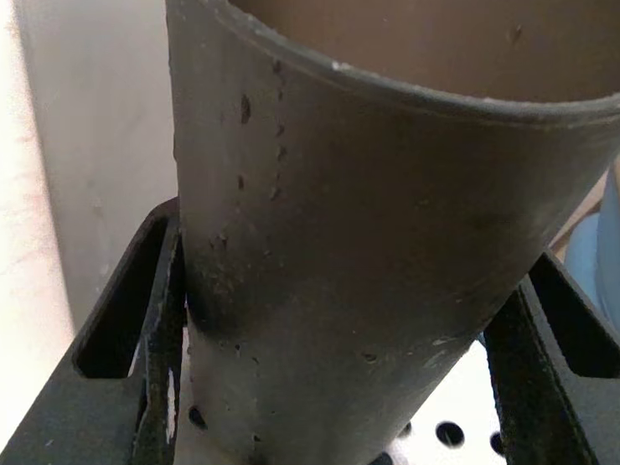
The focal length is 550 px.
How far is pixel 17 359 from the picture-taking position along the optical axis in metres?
0.122

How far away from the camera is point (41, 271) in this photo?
0.109 meters

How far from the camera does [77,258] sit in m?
0.113

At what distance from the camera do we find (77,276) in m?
0.115

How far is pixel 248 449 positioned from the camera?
0.524 ft

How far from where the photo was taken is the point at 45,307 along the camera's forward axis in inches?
4.52

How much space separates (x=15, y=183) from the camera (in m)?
0.093

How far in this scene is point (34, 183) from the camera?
9.5cm

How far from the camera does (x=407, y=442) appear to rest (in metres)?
0.162
